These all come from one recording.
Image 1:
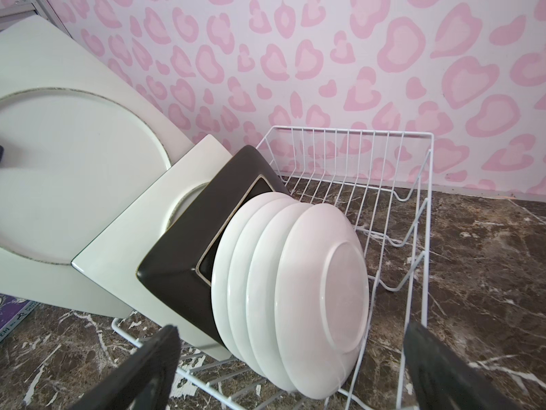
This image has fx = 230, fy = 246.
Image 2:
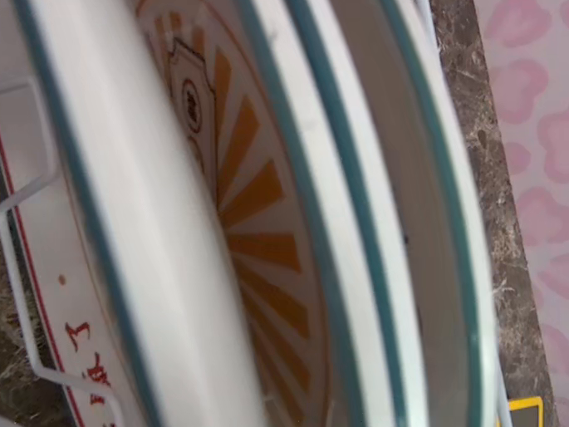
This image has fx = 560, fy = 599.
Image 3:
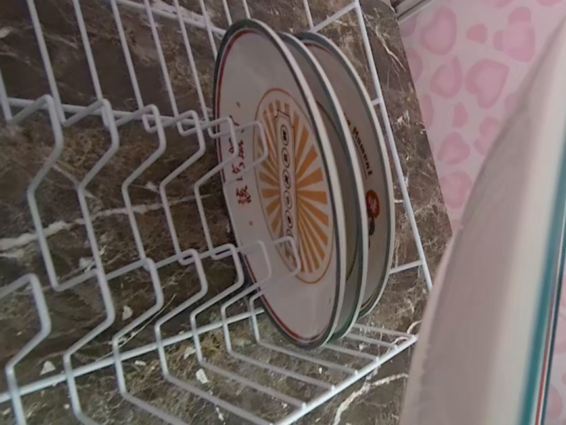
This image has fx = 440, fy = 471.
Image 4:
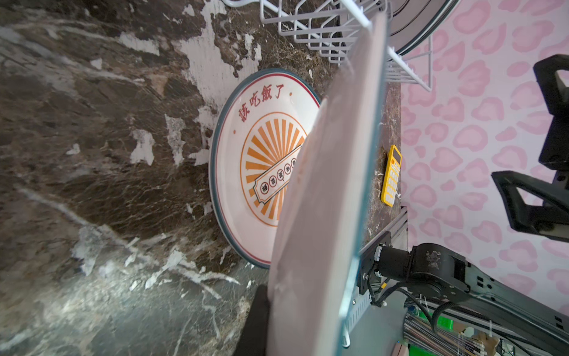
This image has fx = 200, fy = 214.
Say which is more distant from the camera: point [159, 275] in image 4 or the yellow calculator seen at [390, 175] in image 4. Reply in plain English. My answer is the yellow calculator seen at [390, 175] in image 4.
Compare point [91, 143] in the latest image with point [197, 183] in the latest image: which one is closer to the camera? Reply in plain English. Point [91, 143] in the latest image sits closer.
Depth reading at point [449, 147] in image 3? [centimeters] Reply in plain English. Roughly 75.5 cm from the viewpoint.
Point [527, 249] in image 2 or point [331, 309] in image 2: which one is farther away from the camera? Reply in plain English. Point [527, 249] in image 2 is farther.
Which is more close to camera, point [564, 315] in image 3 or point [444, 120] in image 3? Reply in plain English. Should be point [564, 315] in image 3.
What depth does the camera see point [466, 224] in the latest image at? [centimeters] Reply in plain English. 63.6 cm, roughly.
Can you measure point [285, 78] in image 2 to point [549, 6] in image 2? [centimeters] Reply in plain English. Around 57.3 cm.
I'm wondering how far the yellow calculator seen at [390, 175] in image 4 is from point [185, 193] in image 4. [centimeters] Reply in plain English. Roughly 51.0 cm in a straight line.
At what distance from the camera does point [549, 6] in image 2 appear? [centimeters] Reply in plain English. Its depth is about 54.9 cm.
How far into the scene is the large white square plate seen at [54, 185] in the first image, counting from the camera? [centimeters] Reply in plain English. 23.0 cm.
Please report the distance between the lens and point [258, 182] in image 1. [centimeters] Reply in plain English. Around 29.5 cm.
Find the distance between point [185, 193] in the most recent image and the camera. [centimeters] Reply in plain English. 16.4 cm or so.
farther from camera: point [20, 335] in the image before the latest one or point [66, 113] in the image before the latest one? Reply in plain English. Looks like point [66, 113] in the image before the latest one.
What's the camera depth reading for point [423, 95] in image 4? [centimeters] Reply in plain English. I'd say 66.7 cm.
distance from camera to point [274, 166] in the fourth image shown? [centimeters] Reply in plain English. The depth is 23.1 cm.
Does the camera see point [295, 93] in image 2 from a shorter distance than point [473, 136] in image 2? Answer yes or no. Yes.
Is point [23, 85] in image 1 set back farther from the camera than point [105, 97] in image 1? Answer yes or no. No.
